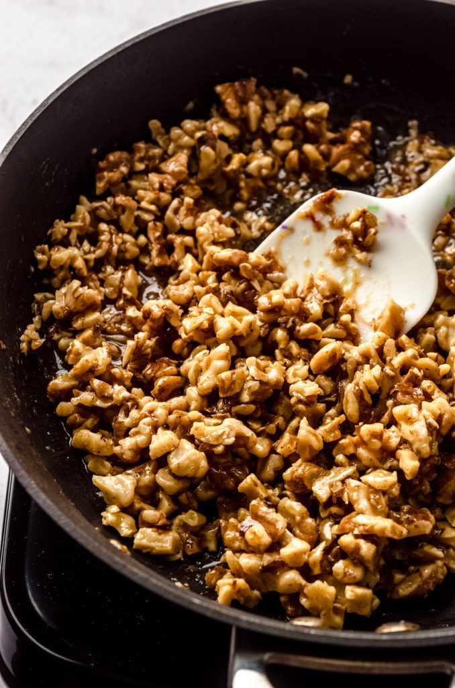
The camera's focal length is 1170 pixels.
[request] What depth does the camera see the toasted walnut piece @ (370, 526) at? (in centimeters) A rough figure will do.
[reply] 34
[request] how big is the toasted walnut piece @ (370, 526) lengthwise
(in centimeters) A rough figure will do.
[reply] 2
